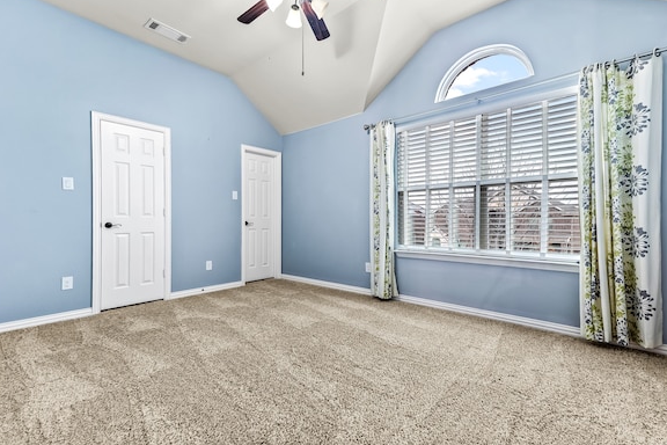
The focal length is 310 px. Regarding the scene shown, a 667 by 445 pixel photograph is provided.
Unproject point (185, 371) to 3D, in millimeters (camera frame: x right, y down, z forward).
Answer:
(-956, 963, 2021)

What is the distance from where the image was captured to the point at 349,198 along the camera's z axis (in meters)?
4.32

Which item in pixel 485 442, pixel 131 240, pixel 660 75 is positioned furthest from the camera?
pixel 131 240

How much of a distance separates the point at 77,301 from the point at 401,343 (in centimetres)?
317

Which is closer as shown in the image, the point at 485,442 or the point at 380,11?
the point at 485,442

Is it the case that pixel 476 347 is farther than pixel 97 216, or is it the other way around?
pixel 97 216

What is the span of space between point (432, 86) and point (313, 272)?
2.96 meters

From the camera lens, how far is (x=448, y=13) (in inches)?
125

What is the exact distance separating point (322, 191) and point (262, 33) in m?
2.12

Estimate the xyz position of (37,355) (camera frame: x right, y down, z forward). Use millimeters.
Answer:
(-2140, 959, 2246)

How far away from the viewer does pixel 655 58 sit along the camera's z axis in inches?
88.2

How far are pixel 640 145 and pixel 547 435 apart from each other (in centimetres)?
212

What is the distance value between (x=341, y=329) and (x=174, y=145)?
3.01 meters

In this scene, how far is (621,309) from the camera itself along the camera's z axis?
2341 millimetres

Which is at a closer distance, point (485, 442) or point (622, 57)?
point (485, 442)

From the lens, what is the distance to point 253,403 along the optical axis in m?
1.67

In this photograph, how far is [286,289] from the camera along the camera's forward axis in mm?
4372

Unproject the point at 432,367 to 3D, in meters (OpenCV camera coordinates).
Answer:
(0.66, 0.97, 2.10)

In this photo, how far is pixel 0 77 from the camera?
2703 millimetres

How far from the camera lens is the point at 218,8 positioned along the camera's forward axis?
3.07 metres

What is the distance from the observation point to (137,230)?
3564mm

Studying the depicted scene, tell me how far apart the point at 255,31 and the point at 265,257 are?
314 centimetres

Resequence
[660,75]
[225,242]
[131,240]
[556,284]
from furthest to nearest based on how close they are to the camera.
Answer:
1. [225,242]
2. [131,240]
3. [556,284]
4. [660,75]
